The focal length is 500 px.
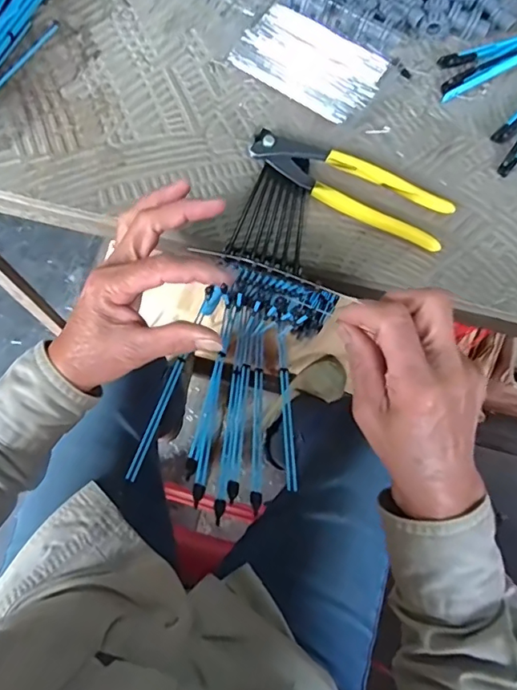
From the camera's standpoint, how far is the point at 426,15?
440 millimetres

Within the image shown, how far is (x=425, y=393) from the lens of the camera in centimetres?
27.2

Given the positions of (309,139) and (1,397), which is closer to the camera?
(1,397)

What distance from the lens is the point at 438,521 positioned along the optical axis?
0.989 ft

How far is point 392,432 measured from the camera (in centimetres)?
28.6

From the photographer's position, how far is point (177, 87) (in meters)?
0.416

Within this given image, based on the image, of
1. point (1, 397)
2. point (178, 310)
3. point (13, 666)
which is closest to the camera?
point (13, 666)

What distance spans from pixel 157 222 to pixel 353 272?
0.524 feet

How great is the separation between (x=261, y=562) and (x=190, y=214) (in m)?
0.383

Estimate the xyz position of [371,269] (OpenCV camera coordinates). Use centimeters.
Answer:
(8.5, -5.9, 38.7)

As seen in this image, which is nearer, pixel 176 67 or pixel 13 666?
pixel 13 666

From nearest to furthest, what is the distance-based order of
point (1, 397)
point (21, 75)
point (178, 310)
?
point (1, 397)
point (21, 75)
point (178, 310)

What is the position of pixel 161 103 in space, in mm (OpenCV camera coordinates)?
(-82, -204, 411)

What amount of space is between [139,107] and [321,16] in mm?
183

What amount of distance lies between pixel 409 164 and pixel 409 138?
0.083 feet

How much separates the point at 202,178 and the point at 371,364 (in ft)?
0.683

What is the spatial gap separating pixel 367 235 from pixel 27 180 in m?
0.271

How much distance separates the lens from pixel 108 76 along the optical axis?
1.353 ft

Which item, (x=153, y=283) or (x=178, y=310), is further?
(x=178, y=310)

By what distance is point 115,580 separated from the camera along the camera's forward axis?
0.445 m

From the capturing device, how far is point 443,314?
0.281 meters

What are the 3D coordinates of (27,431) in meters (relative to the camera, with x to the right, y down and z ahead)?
(-0.149, 0.055, 0.318)

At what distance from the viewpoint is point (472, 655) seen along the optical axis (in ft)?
0.972
